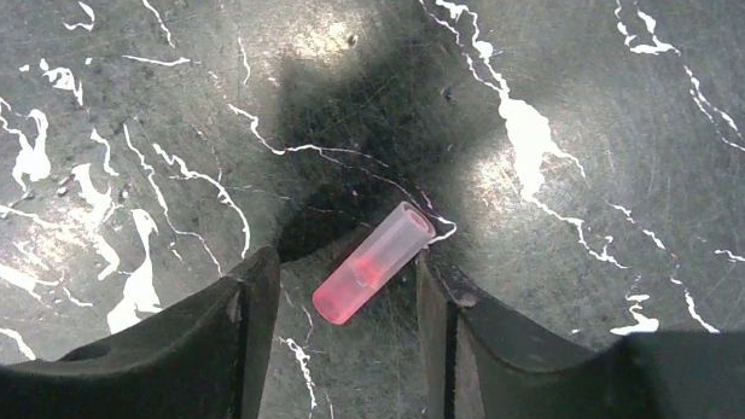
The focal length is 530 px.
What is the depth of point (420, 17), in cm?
13.0
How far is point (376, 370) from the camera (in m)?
0.166
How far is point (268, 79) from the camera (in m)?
0.137
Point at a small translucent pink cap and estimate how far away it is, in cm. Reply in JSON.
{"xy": [405, 233], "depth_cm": 14.5}
